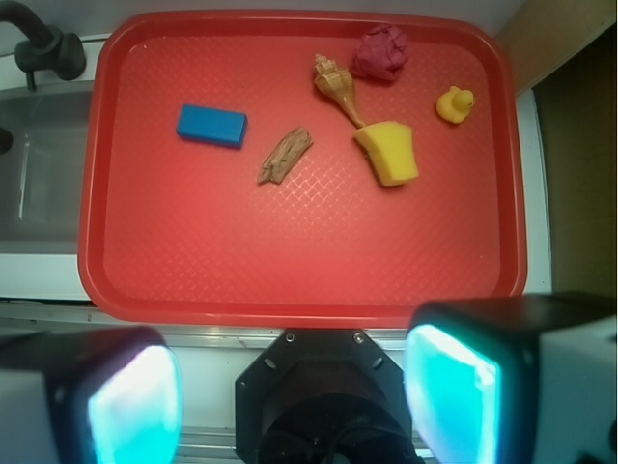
Query: What is the depth value of the small yellow rubber duck?
Result: The camera sees the small yellow rubber duck at a depth of 0.292 m.
Query: How wide is the small yellow rubber duck, for grasping purposes?
Result: To fit around the small yellow rubber duck, the fingers should spread 0.031 m.
